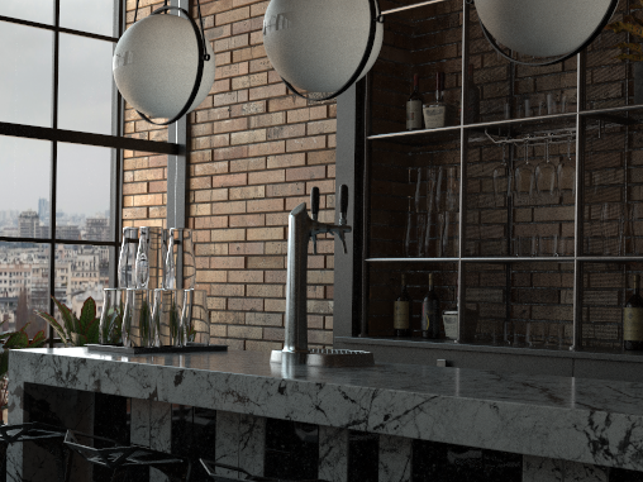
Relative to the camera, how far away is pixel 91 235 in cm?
577

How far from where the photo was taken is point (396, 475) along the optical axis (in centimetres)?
275

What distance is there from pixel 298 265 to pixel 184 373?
470 millimetres

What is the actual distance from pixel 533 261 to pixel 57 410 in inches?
79.6

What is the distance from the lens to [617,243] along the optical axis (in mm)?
4437

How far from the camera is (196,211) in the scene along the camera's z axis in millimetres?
6085

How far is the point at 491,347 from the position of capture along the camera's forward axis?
454 centimetres

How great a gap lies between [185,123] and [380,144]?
1271 millimetres

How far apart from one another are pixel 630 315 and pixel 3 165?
9.84 ft

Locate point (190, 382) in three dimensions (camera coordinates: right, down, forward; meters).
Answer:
(-0.35, 0.38, 3.00)

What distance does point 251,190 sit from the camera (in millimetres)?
5772

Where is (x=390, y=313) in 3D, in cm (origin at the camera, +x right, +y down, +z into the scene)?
(33, 35, 544)

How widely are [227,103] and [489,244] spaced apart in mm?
1711

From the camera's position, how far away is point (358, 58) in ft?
10.2

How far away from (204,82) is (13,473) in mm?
1432

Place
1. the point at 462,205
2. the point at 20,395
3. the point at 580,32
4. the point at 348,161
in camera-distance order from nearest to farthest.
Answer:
the point at 580,32 → the point at 20,395 → the point at 462,205 → the point at 348,161

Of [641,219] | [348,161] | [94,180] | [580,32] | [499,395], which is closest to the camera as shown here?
[499,395]

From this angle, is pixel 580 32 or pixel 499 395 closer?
pixel 499 395

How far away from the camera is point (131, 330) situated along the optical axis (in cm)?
365

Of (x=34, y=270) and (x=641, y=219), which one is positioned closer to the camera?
(x=641, y=219)

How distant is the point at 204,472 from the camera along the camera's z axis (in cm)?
326

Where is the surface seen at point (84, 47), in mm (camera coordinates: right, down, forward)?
(-1225, -999, 5767)

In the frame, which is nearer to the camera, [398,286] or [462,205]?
[462,205]
